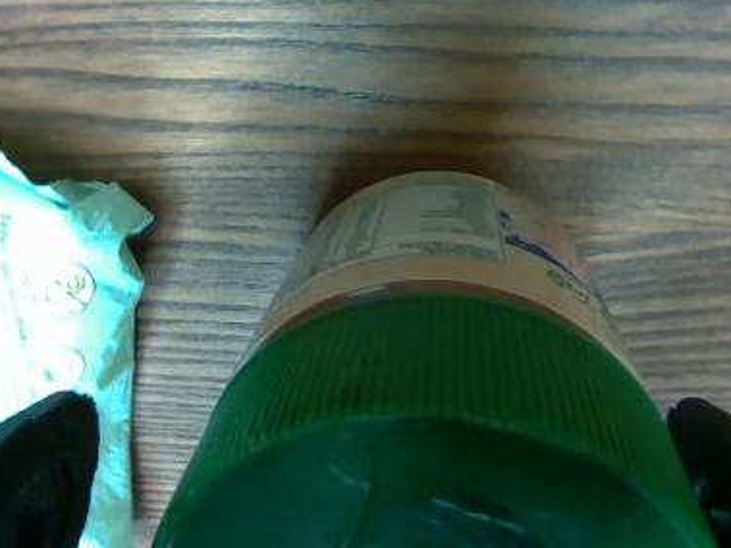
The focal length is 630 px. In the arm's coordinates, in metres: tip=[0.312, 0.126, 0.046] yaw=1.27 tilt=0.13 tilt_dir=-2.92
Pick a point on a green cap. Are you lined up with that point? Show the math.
Green cap: pixel (434, 421)
Where the gripper would land: (400, 276)
Error right in the picture ≈ 0.007 m
Error up in the picture ≈ 0.022 m (as if seen from straight overhead; perspective puts the point's pixel below the landing spot)
Picture right, in the arm's axes = (cos(yaw), sin(yaw)) = (cos(1.27), sin(1.27)) = (0.296, 0.955)
Picture up, in the arm's axes = (-sin(yaw), cos(yaw)) = (-0.955, 0.296)
Move = error right × picture right + error up × picture up = 0.007 × (0.296, 0.955) + 0.022 × (-0.955, 0.296) = (-0.019, 0.013) m
Goal = tip + move = (0.312, 0.126) + (-0.019, 0.013) = (0.293, 0.139) m
Length of the move = √((-0.019)² + 0.013²) = 0.023 m
Lined up (within 0.02 m)? 0.023 ≥ 0.02, so no
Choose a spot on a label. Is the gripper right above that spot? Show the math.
Label: pixel (434, 228)
Where the gripper would land: (400, 276)
Error right in the picture ≈ 0.007 m
Error up in the picture ≈ 0.025 m
Picture right, in the arm's axes = (cos(yaw), sin(yaw)) = (cos(1.27), sin(1.27)) = (0.296, 0.955)
Picture up, in the arm's axes = (-sin(yaw), cos(yaw)) = (-0.955, 0.296)
Move = error right × picture right + error up × picture up = 0.007 × (0.296, 0.955) + 0.025 × (-0.955, 0.296) = (-0.022, 0.014) m
Goal = tip + move = (0.312, 0.126) + (-0.022, 0.014) = (0.290, 0.140) m
Length of the move = √((-0.022)² + 0.014²) = 0.026 m
Lined up (within 0.02 m)? 0.026 ≥ 0.02, so no
